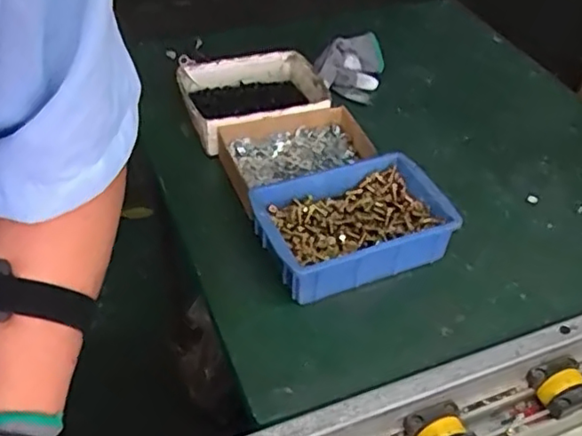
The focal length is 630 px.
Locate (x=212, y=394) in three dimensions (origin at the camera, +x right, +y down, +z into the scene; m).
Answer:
(-0.165, 0.374, 1.316)

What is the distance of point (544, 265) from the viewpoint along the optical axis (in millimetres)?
685

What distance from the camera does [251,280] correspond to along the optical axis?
0.666 metres

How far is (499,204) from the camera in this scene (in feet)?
2.525

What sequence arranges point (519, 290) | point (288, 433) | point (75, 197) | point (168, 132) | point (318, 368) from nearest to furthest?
point (75, 197) < point (288, 433) < point (318, 368) < point (519, 290) < point (168, 132)

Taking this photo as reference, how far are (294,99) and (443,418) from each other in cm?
50.0

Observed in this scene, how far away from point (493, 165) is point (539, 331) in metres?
0.292

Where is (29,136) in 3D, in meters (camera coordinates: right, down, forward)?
(-0.137, -0.043, 0.331)

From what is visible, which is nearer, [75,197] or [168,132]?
[75,197]

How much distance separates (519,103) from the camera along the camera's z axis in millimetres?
1015

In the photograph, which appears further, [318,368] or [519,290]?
[519,290]

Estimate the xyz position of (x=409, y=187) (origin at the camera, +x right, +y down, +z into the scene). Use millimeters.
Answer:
(134, -34, 709)

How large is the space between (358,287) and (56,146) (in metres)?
0.388

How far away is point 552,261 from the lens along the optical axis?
2.276 feet

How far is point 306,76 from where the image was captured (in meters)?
0.887

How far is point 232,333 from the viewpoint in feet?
2.004

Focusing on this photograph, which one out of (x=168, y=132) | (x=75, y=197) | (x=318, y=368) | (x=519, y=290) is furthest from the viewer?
(x=168, y=132)

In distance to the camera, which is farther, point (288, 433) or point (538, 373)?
point (538, 373)

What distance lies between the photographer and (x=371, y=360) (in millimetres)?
598

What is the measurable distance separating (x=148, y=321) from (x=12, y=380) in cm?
107.8

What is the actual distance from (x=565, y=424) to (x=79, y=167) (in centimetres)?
52.5

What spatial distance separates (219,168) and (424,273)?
28.8 cm

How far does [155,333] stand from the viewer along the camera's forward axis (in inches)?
54.82
